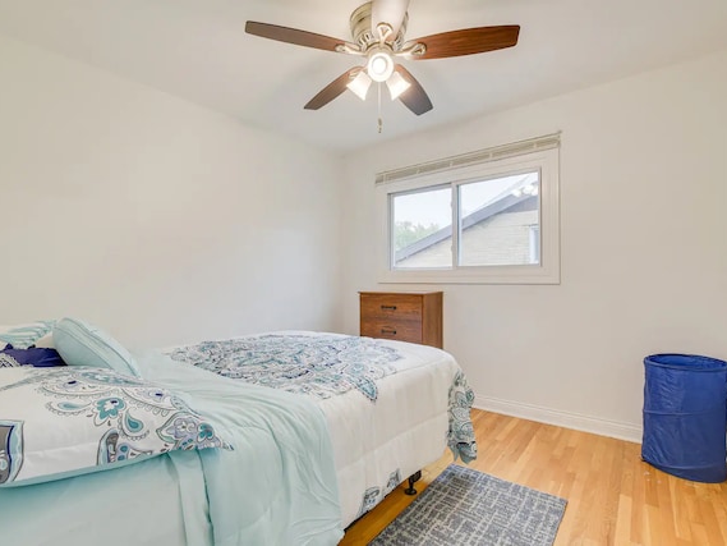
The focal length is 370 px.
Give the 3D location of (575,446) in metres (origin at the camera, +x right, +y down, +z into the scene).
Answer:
(1.35, 1.11, 2.39)

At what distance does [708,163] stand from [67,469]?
326 cm

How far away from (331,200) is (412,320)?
1658mm

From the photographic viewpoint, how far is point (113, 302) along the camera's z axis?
7.79 ft

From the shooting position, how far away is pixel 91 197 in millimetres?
2297

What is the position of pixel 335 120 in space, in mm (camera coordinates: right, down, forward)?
(-245, -1304, 3161)

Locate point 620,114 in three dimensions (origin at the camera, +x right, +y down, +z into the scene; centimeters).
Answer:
(173, -107, 254)

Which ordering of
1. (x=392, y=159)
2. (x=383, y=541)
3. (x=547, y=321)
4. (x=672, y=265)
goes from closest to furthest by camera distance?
(x=383, y=541) < (x=672, y=265) < (x=547, y=321) < (x=392, y=159)

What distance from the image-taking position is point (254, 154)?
127 inches

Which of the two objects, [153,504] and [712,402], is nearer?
[153,504]

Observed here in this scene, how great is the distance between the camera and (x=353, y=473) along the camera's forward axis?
4.26 ft

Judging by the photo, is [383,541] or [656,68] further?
[656,68]

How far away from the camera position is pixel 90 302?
2274mm

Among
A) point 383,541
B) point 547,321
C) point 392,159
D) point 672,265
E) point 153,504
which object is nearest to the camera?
point 153,504

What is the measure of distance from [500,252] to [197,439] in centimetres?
278

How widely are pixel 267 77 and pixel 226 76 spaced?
10.6 inches

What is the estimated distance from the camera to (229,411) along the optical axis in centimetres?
108

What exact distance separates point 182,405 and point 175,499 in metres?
0.20

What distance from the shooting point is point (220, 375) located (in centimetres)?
151

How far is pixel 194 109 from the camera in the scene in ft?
9.20

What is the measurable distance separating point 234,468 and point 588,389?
2600 mm

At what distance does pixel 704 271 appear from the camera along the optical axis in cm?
229

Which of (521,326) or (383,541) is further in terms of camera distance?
(521,326)
